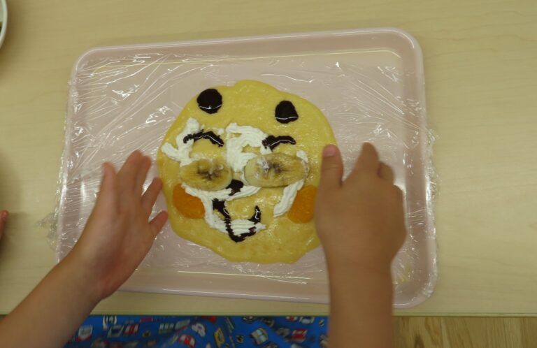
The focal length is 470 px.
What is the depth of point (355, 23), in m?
0.427
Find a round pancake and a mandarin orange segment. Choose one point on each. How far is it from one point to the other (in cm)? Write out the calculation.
Round pancake: pixel (264, 119), depth ~ 42.8 cm
Mandarin orange segment: pixel (303, 205), depth ~ 40.9 cm
Gap across the image ~ 8.5 cm
Depth gap = 42.8 - 40.9 = 1.9 cm
Total distance = sqrt(gap across the image**2 + depth gap**2) = sqrt(8.5**2 + 1.9**2) = 8.7 cm
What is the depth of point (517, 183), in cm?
38.5
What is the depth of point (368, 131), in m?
0.416
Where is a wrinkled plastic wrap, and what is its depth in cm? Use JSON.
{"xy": [292, 66], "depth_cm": 43.2}
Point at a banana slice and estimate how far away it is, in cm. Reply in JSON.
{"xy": [275, 170], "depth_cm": 40.5}
